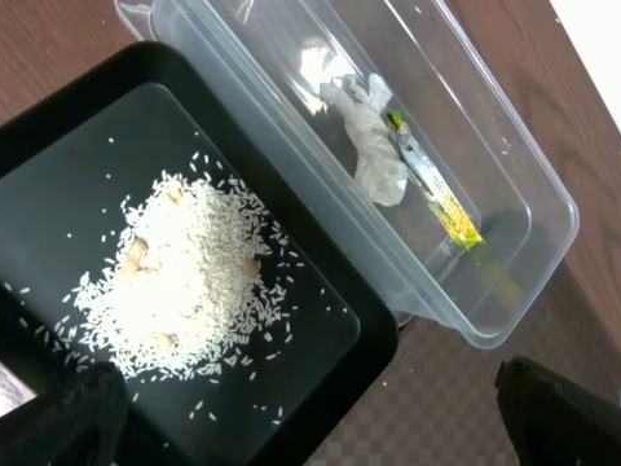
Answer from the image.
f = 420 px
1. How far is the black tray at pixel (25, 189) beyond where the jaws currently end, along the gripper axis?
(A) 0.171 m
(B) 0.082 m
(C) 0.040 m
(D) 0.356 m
A
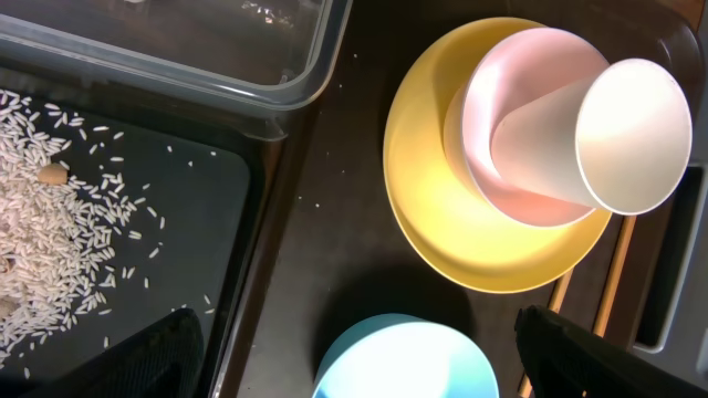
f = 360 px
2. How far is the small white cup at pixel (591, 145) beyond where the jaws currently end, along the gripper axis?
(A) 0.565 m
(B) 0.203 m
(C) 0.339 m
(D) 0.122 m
D
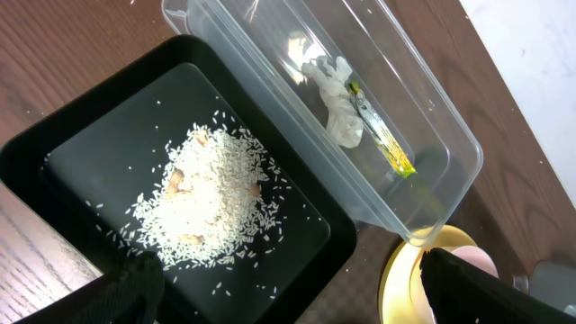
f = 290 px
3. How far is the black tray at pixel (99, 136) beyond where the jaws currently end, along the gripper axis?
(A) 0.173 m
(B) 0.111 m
A
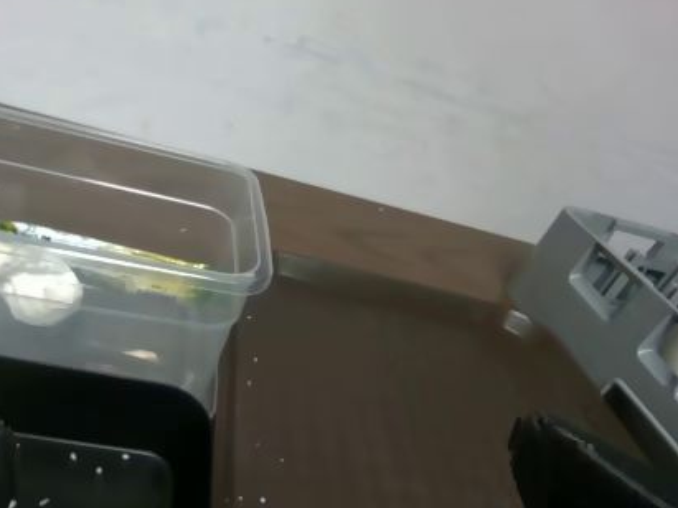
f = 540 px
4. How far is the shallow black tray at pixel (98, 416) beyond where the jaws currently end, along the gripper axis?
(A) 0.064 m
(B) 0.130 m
B
